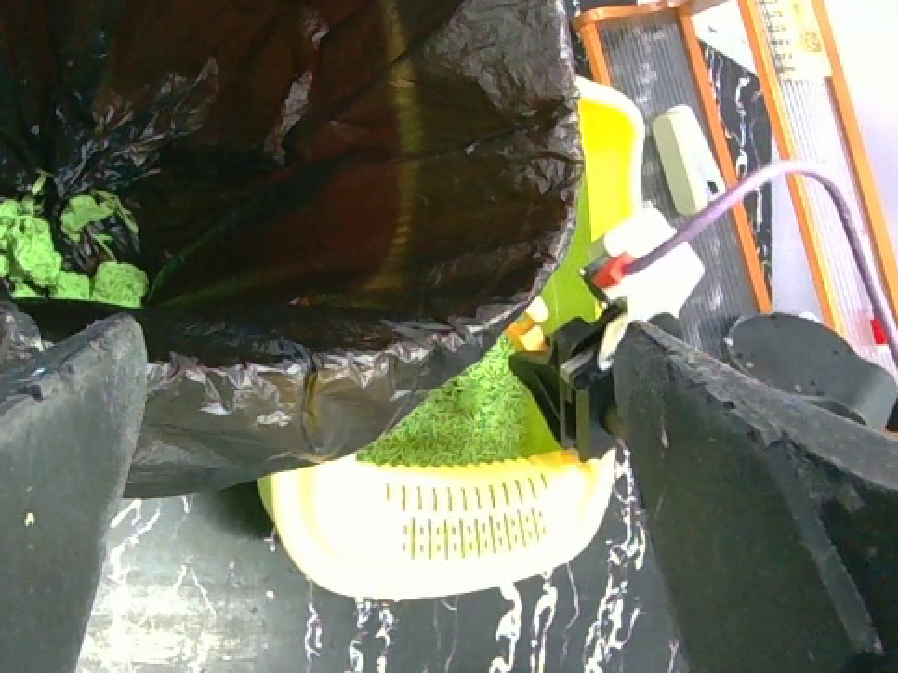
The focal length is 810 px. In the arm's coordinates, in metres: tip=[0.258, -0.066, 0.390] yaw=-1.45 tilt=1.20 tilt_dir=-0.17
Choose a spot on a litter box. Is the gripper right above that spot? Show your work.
Litter box: at (396, 532)
Spot straight below the gripper: (209, 354)
Gap right in the image ~ 0.217 m
Gap up in the image ~ -0.082 m
Image right, in the arm's axes = (cos(yaw), sin(yaw)) = (cos(-1.45), sin(-1.45)) = (0.121, -0.993)
Image up, in the arm's axes = (-sin(yaw), cos(yaw)) = (0.993, 0.121)
Move = gap right * image right + gap up * image up = 0.217 * (0.121, -0.993) + (-0.082) * (0.993, 0.121) = (-0.055, -0.225) m
New position = tip + move = (0.258, -0.066) + (-0.055, -0.225) = (0.203, -0.291) m
Distance to move = sqrt((-0.055)**2 + (-0.225)**2) = 0.232 m
Lined up (within 0.02 m)? 0.232 >= 0.02, so no
